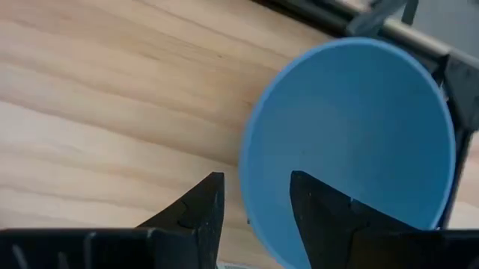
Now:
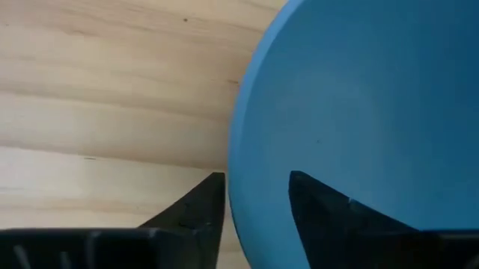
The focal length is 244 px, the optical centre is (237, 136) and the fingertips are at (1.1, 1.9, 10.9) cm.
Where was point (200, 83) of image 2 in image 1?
[223, 100]
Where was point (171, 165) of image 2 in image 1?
[194, 155]
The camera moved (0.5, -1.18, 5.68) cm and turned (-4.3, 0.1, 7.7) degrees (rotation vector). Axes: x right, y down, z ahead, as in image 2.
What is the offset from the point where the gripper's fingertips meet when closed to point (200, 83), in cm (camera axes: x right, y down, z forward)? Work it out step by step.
In image 1: (223, 100)
Lens distortion: small
Corrected for the turn = (223, 100) rotated by (4.3, -0.1, -7.7) degrees = (216, 83)
Shift in x = 216 - 200 = 16 px
Pixels from centre = 216 - 237 = -21 px
Depth = (focal length * move right - pixels from centre * move ahead) / shift = (244 * 0.5 - (-21) * 5.68) / 16 = (122 - (-119.28)) / 16 = 241.28 / 16 = 15.1 cm
Right of the camera = (x - centre x) * depth / focal length = (200 - 237) * 15.1 / 244 = -2.3 cm
Down from the camera = (y - centre y) * depth / focal length = (83 - 136) * 15.1 / 244 = -3.3 cm
From the fingertips = (right, down, depth) - fingertips = (-2.3, -3.3, 15.1) - (1.1, 1.9, 10.9) = (-3.4, -5.2, 4.2) cm
Between the fingers? no
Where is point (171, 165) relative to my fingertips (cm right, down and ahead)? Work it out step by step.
In image 1: (194, 155)
Lens distortion: small
Corrected for the turn = (194, 155) rotated by (4.3, -0.1, -7.7) degrees = (195, 142)
Shift in x = 195 - 171 = 24 px
Pixels from centre = 195 - 237 = -42 px
Depth = (focal length * move right - pixels from centre * move ahead) / shift = (244 * 0.5 - (-42) * 5.68) / 24 = (122 - (-238.56)) / 24 = 360.56 / 24 = 15.0 cm
Right of the camera = (x - centre x) * depth / focal length = (171 - 237) * 15.0 / 244 = -4.1 cm
Down from the camera = (y - centre y) * depth / focal length = (165 - 136) * 15.0 / 244 = 1.8 cm
From the fingertips = (right, down, depth) - fingertips = (-4.1, 1.8, 15.0) - (1.1, 1.9, 10.9) = (-5.2, -0.1, 4.1) cm
Between the fingers? no
